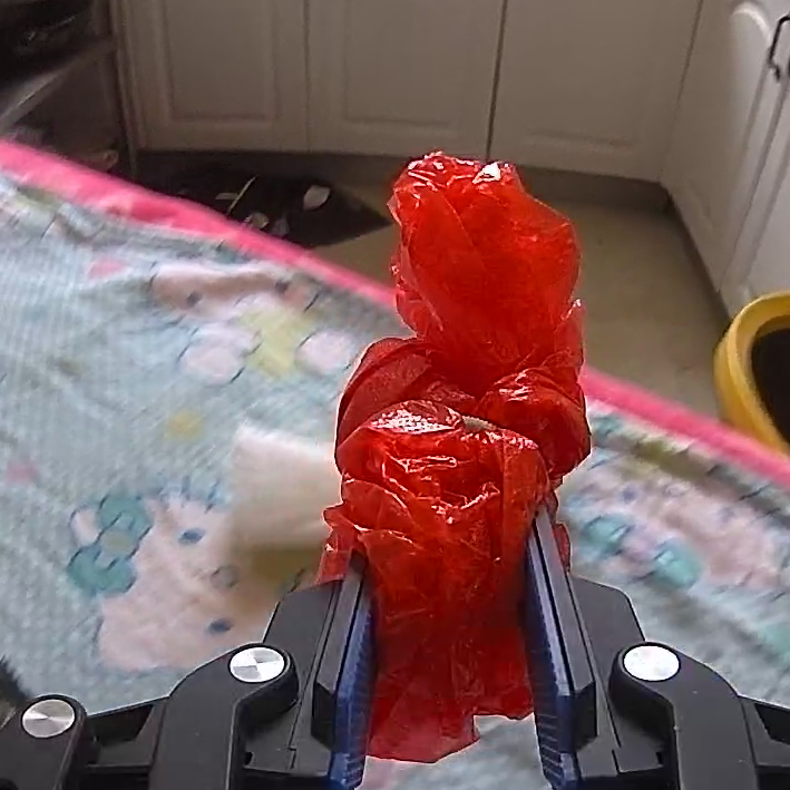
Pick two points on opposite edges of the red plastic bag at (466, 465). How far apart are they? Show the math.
True size ≈ 3.8 cm
Edges: (337, 436), (557, 486)
Size in pixels = √((557 - 337)² + (486 - 436)²) = 226 px
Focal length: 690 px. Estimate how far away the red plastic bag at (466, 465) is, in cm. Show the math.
Depth = focal length × true size / size in pixels = 690 × 3.8 / 226 = 11.6 cm
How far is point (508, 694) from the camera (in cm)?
10.9
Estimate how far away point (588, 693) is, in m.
0.074
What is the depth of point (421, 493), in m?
0.103
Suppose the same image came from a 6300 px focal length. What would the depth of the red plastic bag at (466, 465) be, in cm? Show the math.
Depth = focal length × true size / size in pixels = 6300 × 3.8 / 226 = 105.9 cm
